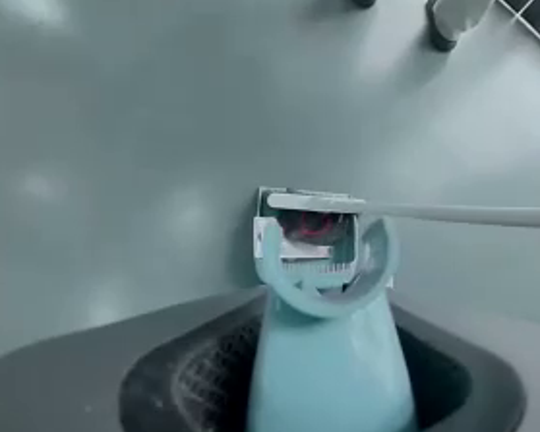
The dark red packet seen at (314, 227) lies at roughly 74.7 cm from the camera.
The real-world distance between pixel (260, 140) and pixel (217, 138) is approximately 11.9 cm.
Pixel (105, 37) lies at roughly 82.6 cm from the camera.
Measured from the camera, pixel (217, 138) is 79.6 cm away.
Pixel (451, 177) sits 79.8 cm from the camera.
